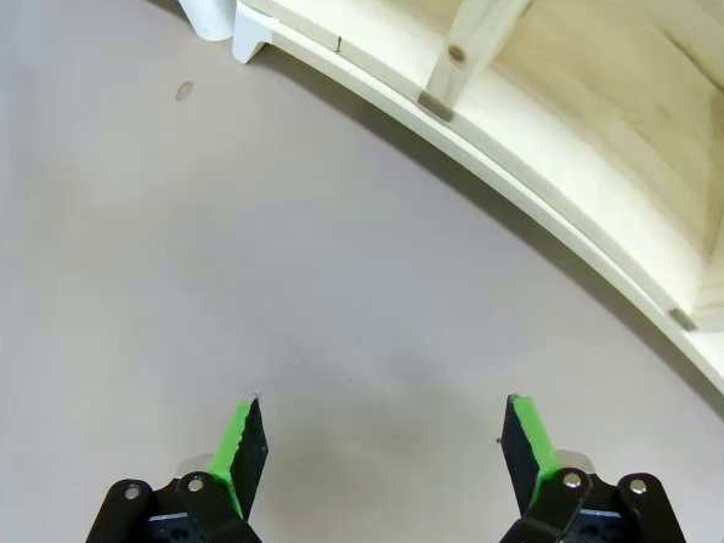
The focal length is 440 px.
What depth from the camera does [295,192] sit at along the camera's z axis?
10.40 inches

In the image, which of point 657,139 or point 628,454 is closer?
point 657,139

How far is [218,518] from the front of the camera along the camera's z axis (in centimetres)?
7.9

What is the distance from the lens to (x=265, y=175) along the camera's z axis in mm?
264

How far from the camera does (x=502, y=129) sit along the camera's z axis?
0.210 meters

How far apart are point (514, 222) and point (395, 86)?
119 millimetres

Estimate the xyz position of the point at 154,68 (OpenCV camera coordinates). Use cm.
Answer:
(-15.0, -14.8, 27.2)

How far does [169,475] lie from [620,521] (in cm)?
23.6

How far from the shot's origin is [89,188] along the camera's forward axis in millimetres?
251

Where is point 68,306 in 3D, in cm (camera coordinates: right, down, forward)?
(-18.6, 2.1, 23.6)

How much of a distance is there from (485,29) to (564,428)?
23.8 cm

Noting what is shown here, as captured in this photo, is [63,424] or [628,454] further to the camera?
[628,454]

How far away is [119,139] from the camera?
0.851 feet

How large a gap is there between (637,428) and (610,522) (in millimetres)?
233

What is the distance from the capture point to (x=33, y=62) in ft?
0.869

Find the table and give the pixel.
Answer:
[384, 417]

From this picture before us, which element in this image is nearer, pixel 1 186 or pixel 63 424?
pixel 63 424

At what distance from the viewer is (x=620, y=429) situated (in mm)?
257
